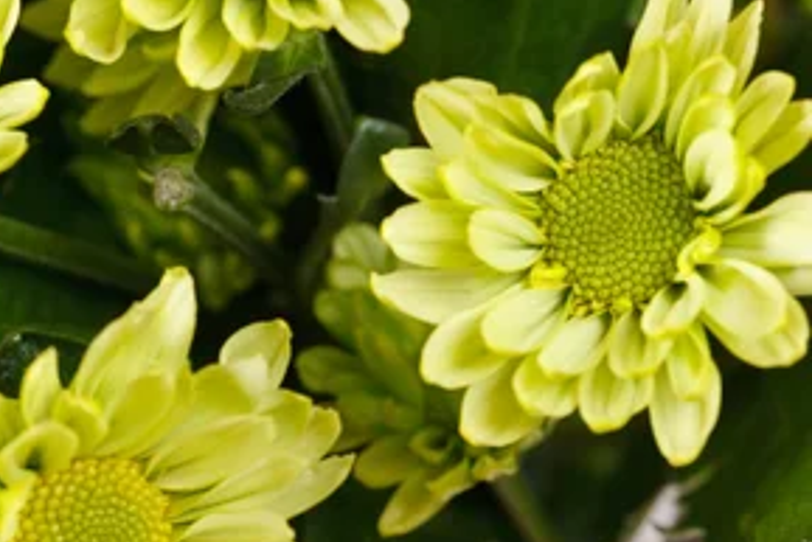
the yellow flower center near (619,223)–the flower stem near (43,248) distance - 3.0 inches.
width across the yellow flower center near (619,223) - 0.8 inches.
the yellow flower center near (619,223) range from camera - 15.7 inches.
